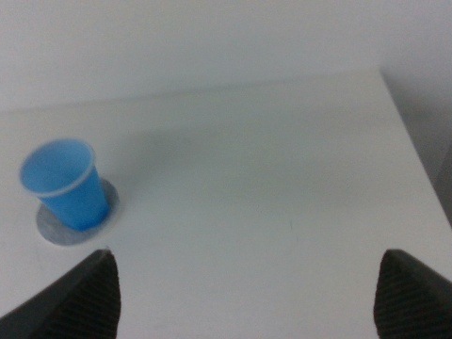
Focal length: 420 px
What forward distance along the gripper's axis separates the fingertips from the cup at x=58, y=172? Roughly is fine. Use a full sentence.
The axial distance from the jaws to the cup at x=58, y=172 is 29 centimeters.
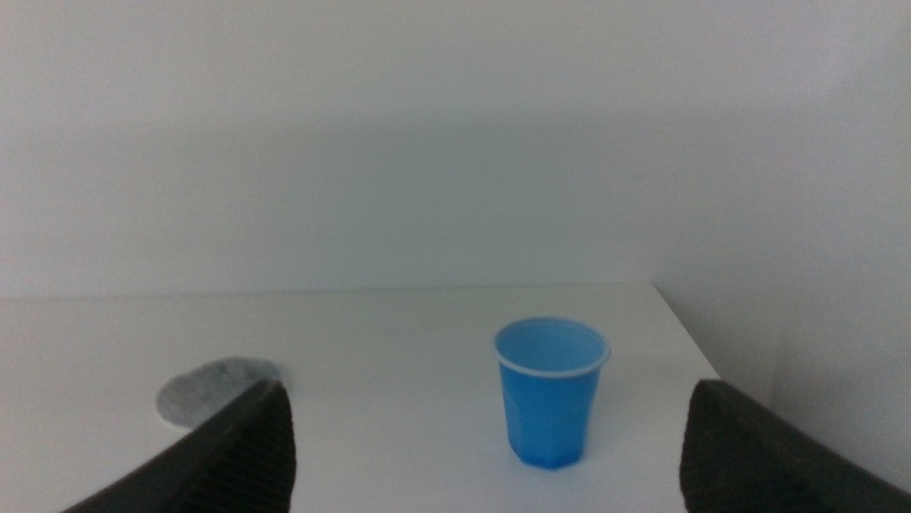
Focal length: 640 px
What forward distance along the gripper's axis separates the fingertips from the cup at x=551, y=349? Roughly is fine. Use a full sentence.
The axial distance from the jaws to the cup at x=551, y=349 is 27 centimeters.
